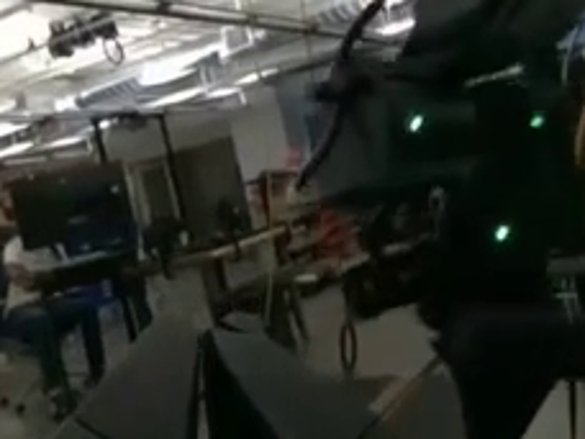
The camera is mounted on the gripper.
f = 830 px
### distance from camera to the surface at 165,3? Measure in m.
5.15

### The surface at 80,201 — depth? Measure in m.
4.14

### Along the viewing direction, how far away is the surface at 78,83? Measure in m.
5.44

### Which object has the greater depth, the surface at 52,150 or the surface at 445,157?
surface at 52,150

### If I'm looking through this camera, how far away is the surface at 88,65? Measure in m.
5.45

